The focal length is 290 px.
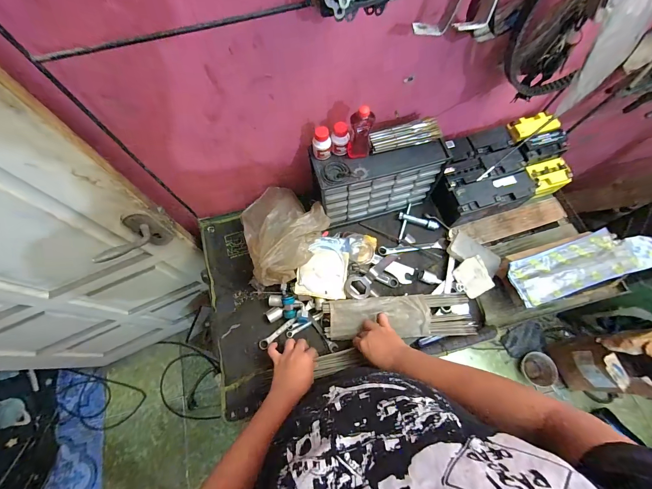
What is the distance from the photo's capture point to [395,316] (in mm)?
665

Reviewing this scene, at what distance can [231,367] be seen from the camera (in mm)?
669

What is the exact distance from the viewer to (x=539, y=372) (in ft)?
4.185

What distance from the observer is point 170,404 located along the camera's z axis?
1.295 meters

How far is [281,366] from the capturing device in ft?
1.916

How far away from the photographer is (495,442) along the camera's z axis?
0.822ft

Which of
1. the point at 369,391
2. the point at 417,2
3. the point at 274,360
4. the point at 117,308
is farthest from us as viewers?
the point at 117,308

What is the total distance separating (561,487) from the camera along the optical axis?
0.203 metres

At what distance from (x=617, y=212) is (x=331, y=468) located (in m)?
1.841

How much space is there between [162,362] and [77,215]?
41.56 inches

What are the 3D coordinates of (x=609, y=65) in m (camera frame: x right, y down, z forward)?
(0.459, -0.290, 0.466)

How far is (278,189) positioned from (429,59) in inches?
17.67

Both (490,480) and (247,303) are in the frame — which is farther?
(247,303)

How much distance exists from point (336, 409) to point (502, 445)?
173mm

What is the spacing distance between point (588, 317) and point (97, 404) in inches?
87.90

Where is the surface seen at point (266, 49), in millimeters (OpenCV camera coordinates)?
(-95, -312, 460)

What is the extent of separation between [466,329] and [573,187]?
56.60 inches

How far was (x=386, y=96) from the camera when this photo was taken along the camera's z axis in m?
0.618

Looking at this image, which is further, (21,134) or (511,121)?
(511,121)

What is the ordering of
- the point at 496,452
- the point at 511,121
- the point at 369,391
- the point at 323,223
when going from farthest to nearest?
the point at 511,121 → the point at 323,223 → the point at 369,391 → the point at 496,452

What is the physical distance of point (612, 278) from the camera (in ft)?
2.185

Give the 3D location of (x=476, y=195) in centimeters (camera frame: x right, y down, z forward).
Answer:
(36.7, -11.9, 70.3)

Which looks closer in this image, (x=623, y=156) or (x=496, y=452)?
(x=496, y=452)
